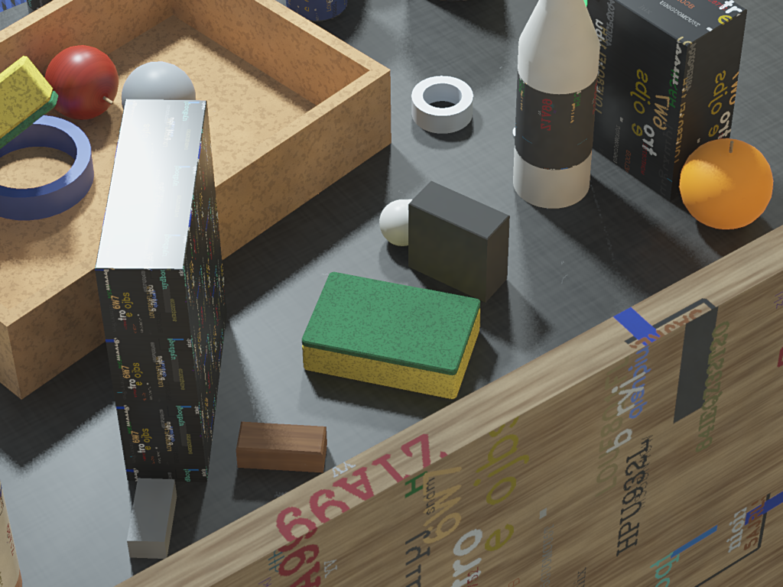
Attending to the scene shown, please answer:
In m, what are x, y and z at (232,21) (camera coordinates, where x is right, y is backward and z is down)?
(-0.131, -1.752, -0.225)

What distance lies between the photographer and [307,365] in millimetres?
1521

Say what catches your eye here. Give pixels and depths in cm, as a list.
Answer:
- box (664,82): 158.0 cm

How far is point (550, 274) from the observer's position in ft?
5.23

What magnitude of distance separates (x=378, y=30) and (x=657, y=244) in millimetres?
339

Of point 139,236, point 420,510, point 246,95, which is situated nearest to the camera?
point 420,510

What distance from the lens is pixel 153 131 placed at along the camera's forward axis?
1400mm

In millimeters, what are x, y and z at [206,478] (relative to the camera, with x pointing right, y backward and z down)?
(-126, -1450, 126)

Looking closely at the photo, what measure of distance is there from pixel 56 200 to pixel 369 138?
0.25m

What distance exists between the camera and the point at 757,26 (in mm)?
1802

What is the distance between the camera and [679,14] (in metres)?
1.56

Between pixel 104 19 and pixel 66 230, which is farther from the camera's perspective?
pixel 104 19

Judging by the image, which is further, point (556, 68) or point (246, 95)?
point (246, 95)

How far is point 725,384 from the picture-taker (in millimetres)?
900

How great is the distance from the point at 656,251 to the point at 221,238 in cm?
33.0

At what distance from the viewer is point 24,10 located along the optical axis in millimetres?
1827

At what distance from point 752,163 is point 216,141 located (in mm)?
427

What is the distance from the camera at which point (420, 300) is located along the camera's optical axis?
60.28 inches
